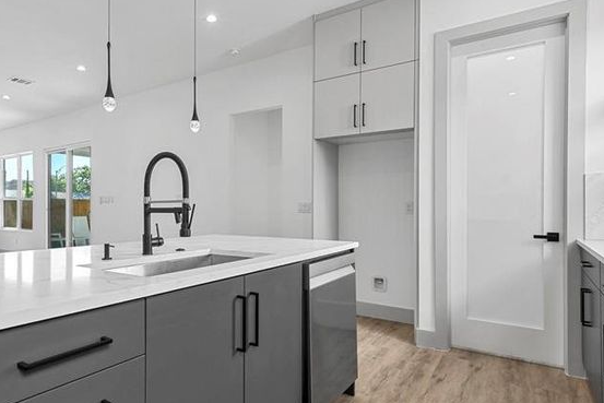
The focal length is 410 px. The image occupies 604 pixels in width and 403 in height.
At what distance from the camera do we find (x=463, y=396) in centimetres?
249

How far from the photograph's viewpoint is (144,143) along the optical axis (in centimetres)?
599

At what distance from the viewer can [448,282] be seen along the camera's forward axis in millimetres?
3268

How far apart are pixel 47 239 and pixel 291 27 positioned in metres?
6.45

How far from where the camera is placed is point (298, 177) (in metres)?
4.57

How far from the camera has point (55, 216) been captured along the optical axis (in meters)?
7.38

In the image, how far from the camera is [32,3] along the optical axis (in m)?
3.40

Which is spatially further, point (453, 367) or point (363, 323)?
point (363, 323)

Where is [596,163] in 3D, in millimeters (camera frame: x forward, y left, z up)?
(2852, -1799, 232)

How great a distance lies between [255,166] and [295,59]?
138 centimetres

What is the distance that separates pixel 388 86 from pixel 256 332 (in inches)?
104

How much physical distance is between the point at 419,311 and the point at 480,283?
48 centimetres

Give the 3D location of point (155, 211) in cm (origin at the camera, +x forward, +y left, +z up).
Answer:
(179, 68, -5)

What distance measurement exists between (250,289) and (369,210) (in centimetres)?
299

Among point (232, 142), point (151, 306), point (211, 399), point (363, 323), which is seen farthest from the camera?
point (232, 142)

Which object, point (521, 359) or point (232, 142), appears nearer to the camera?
point (521, 359)

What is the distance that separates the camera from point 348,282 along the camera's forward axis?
2.34 m

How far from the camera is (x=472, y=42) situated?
331 centimetres

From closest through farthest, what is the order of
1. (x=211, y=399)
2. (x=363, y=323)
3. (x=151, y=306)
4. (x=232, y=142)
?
1. (x=151, y=306)
2. (x=211, y=399)
3. (x=363, y=323)
4. (x=232, y=142)

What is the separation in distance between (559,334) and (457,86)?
1.88 meters

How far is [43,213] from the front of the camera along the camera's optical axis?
7.44 meters

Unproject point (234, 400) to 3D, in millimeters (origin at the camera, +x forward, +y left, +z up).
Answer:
(1407, 247, -704)

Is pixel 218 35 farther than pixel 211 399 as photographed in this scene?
Yes
